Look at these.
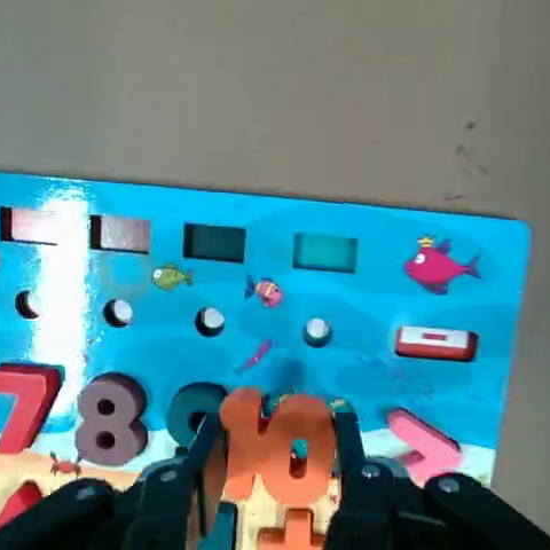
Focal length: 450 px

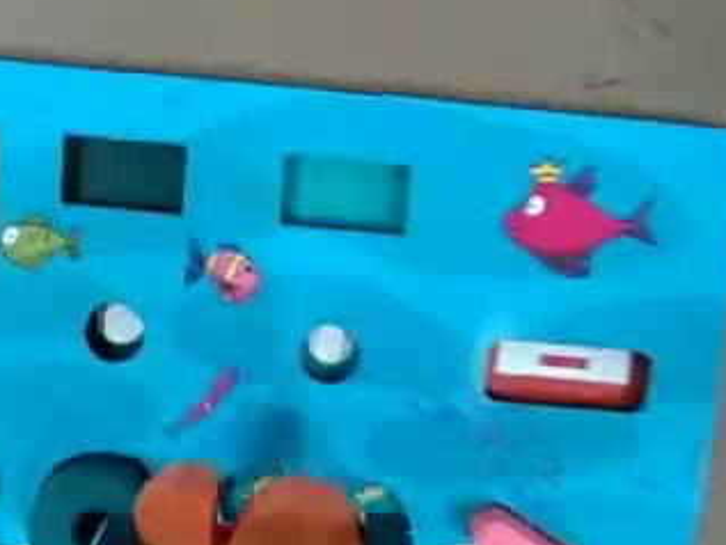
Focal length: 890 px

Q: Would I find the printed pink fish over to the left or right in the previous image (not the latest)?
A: Right
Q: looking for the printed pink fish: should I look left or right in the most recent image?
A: Right
